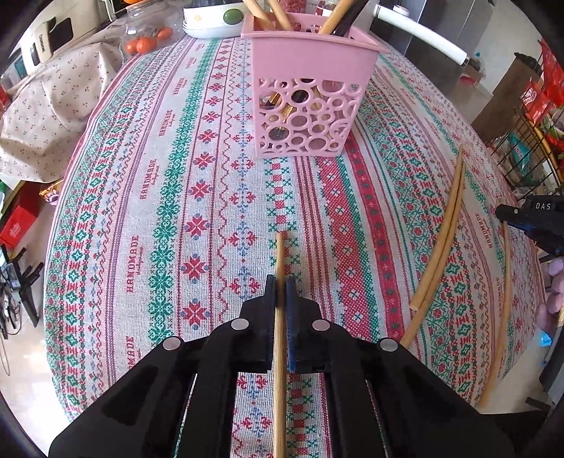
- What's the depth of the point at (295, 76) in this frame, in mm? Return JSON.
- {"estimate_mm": 98}
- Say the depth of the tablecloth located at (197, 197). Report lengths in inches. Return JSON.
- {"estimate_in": 5.8}
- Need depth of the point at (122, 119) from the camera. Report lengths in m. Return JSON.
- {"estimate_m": 0.180}
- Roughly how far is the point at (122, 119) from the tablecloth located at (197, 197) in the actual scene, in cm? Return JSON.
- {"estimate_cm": 17.0}
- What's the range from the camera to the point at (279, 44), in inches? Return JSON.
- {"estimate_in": 3.1}
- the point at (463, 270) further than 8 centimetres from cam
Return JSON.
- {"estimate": true}
